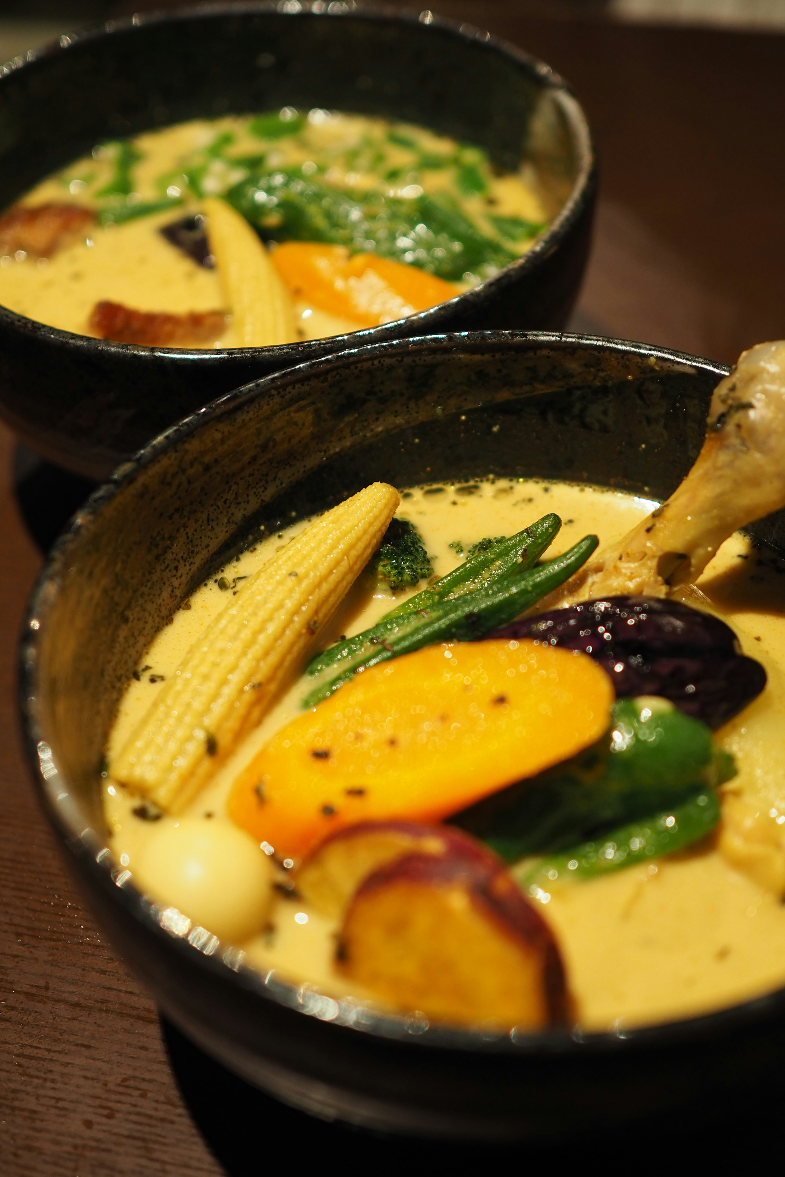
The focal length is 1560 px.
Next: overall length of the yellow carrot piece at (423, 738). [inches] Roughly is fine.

3 in

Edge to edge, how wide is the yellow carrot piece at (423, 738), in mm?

30 mm

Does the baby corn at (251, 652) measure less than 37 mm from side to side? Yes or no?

yes

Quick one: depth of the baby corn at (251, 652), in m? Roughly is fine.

0.32 m

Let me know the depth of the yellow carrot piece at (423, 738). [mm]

293 mm

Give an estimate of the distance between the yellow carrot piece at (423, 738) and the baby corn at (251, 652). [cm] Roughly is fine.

5 cm

